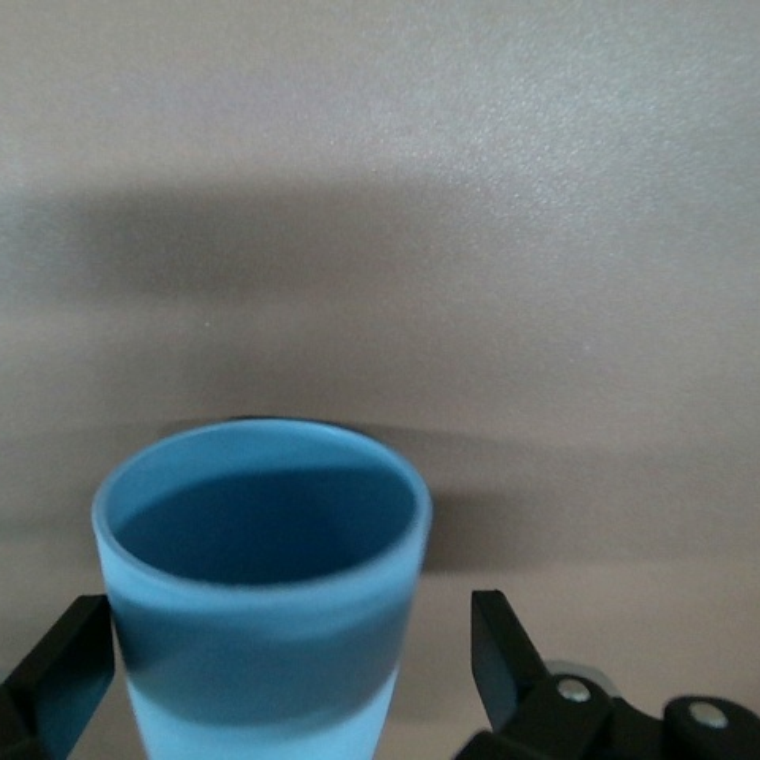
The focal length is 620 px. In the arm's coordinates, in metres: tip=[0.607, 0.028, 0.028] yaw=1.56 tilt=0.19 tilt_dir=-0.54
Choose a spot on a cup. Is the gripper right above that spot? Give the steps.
Cup: at (258, 632)
Where the gripper would land: (293, 605)
Offset right in the picture ≈ 0.000 m
Offset up in the picture ≈ 0.024 m, after correcting for the viewing angle (in raw pixels, the point is below the landing spot)
Picture right, in the arm's axes = (cos(yaw), sin(yaw)) = (cos(1.56), sin(1.56)) = (0.011, 1.000)
Picture up, in the arm's axes = (-sin(yaw), cos(yaw)) = (-1.000, 0.011)
Move = offset right × picture right + offset up × picture up = 0.000 × (0.011, 1.000) + 0.024 × (-1.000, 0.011) = (-0.024, 0.000) m
Target = tip + move = (0.607, 0.028) + (-0.024, 0.000) = (0.583, 0.028) m
Distance to move = √((-0.024)² + 0.000²) = 0.024 m
Lined up (within 0.02 m)? 0.024 ≥ 0.02, so no
